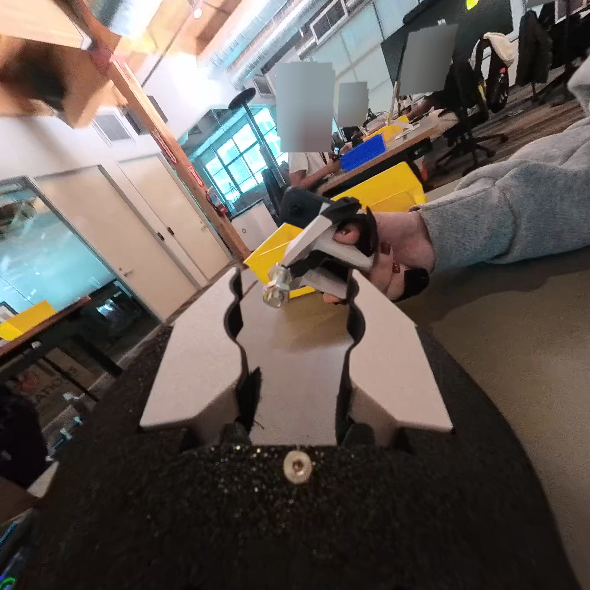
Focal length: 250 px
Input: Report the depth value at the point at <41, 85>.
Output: roughly 307.0 centimeters
